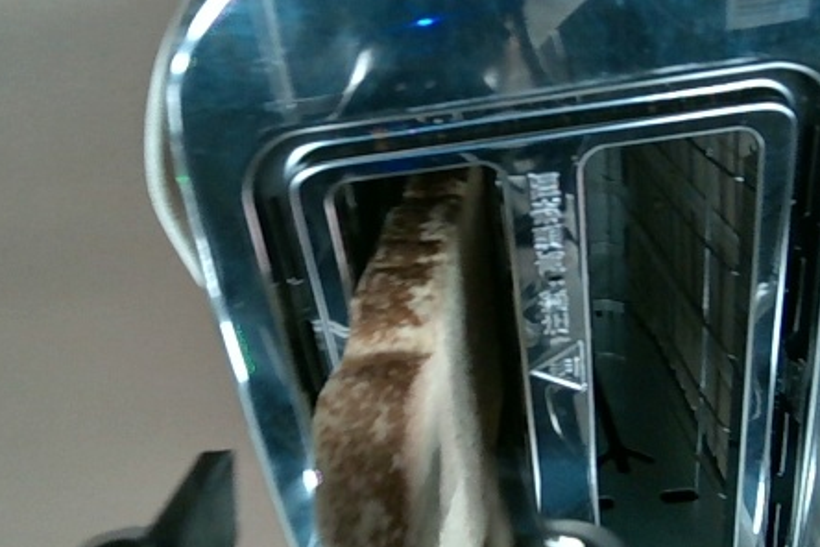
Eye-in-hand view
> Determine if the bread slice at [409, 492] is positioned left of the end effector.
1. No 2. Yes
1
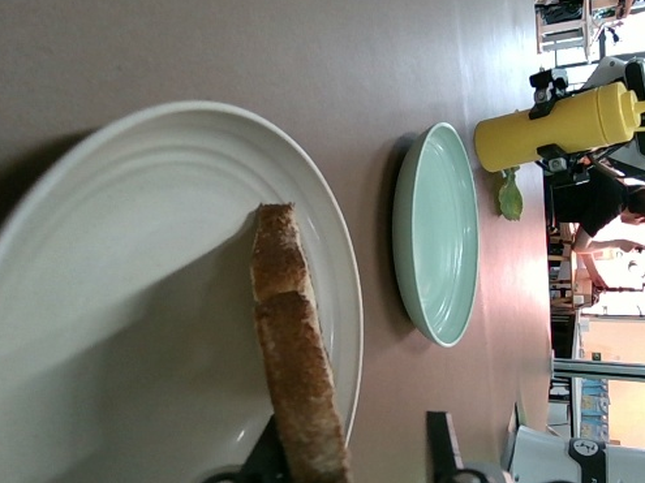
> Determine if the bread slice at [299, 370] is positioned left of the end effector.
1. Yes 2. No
1
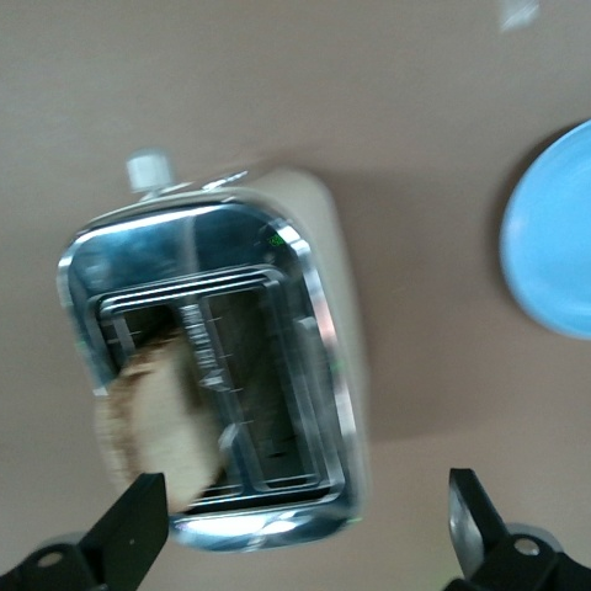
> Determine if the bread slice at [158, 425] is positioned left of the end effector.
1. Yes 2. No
1
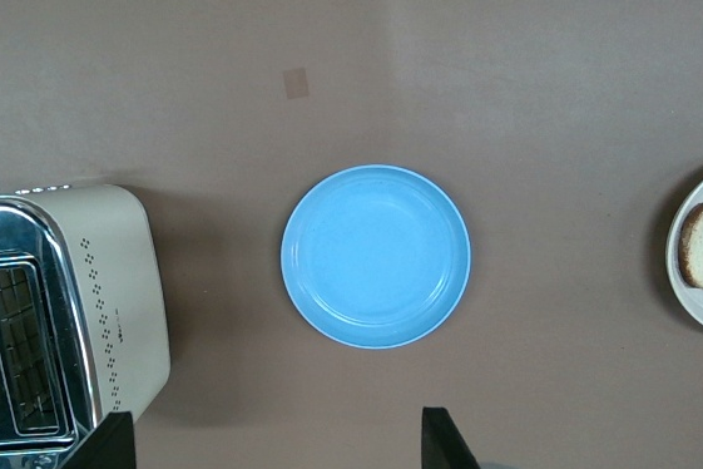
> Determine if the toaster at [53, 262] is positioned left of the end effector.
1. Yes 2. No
1
